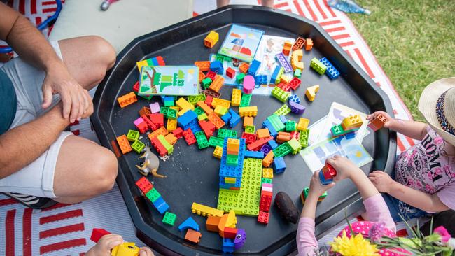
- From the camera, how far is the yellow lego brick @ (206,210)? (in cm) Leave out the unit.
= 157.4
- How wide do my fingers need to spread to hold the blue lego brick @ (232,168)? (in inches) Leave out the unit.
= 2.9
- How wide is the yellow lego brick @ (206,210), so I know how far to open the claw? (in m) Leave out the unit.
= 0.032
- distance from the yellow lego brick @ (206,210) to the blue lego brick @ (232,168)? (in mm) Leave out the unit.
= 173
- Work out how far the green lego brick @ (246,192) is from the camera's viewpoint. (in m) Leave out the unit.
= 1.627
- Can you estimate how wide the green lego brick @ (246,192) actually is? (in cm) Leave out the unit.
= 14.4
